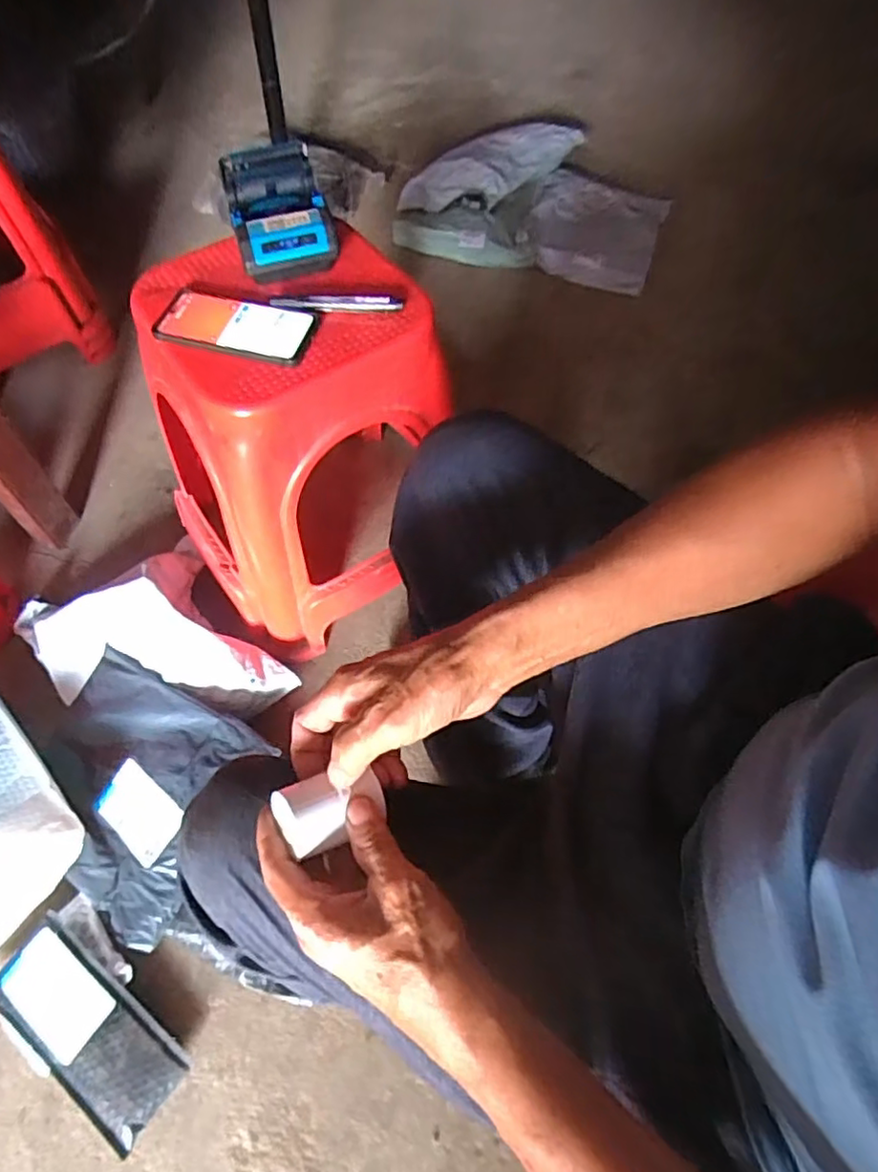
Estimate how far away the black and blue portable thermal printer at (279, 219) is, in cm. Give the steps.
Edge pixels: (262, 145), (295, 278)
Real size ~ 13.3 cm
Size in pixels = sqrt((295 - 262)**2 + (278 - 145)**2) = 137 px
Focal length ~ 630 px
Distance from the camera = focal length * real size / size in pixels = 630 * 13.3 / 137 = 61.2 cm
